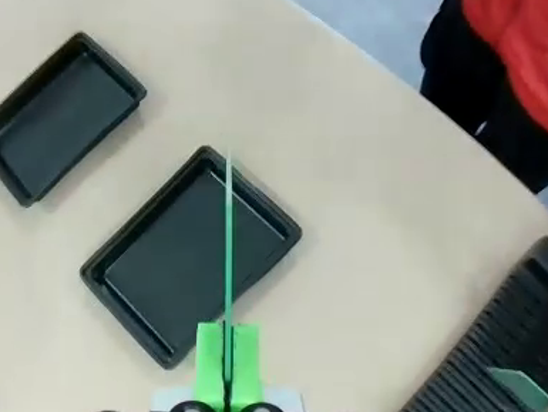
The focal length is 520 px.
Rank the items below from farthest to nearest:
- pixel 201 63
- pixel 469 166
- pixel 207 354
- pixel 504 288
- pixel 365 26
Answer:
pixel 365 26
pixel 201 63
pixel 469 166
pixel 504 288
pixel 207 354

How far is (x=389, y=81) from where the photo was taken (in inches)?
22.56

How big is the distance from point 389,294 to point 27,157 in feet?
1.441

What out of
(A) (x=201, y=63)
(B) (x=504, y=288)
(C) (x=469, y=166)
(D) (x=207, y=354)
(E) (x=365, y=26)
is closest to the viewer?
(D) (x=207, y=354)

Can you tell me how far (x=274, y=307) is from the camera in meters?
0.505

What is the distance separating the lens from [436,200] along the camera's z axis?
20.94 inches

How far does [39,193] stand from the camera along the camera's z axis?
0.514 metres

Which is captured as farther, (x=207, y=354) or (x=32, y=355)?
(x=32, y=355)

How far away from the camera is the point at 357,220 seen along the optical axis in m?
0.528

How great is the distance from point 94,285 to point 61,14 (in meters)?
0.380

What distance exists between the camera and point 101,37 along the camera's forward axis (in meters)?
0.600

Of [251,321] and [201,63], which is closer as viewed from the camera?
[251,321]

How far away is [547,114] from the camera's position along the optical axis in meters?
0.636

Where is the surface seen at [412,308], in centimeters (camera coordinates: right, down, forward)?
(14.2, 10.3, 50.1)

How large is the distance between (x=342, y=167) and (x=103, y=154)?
268 millimetres

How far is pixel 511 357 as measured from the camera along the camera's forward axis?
0.462 metres

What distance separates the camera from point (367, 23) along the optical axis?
159.7 centimetres

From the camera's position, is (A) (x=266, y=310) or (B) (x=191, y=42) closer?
(A) (x=266, y=310)

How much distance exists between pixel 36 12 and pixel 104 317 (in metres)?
0.432

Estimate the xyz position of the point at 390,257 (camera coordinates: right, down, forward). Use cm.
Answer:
(12.1, 5.2, 51.6)

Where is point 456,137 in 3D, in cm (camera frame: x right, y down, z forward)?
(20.8, -7.7, 55.2)

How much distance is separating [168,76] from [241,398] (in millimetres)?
518

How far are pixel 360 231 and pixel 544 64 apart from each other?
34.3 centimetres
